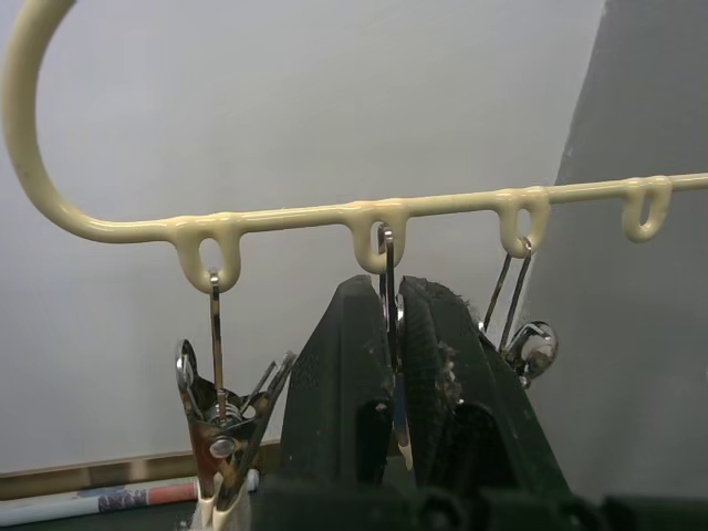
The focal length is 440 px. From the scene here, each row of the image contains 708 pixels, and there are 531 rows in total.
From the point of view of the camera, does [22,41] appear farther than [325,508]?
Yes

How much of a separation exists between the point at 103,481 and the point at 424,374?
1.14 meters

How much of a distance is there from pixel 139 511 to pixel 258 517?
109.7 centimetres

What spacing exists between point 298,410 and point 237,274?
0.07m

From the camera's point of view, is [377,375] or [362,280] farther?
[362,280]

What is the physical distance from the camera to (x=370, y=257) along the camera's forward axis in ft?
0.38

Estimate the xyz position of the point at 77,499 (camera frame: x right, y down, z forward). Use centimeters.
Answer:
(-57.8, 49.3, 90.1)

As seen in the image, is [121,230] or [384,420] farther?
[121,230]

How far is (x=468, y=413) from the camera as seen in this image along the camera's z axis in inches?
2.45

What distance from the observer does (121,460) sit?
3.064ft

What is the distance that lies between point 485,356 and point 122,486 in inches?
44.89

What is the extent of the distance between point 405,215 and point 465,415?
0.210ft

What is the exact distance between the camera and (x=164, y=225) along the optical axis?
111 millimetres

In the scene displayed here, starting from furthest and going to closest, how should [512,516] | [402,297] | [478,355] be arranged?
1. [402,297]
2. [478,355]
3. [512,516]

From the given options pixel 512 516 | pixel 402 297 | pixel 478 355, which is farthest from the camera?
pixel 402 297

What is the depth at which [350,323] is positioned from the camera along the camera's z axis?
0.253ft

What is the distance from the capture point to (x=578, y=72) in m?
0.77

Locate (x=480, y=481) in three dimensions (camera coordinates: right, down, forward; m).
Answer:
(0.019, 0.033, 0.065)

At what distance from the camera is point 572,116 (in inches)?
31.91

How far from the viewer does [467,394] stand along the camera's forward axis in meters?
0.06

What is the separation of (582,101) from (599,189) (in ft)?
2.55

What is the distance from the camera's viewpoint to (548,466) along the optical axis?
0.200 ft

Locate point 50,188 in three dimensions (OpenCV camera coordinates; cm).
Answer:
(-7.0, -1.8, 10.0)
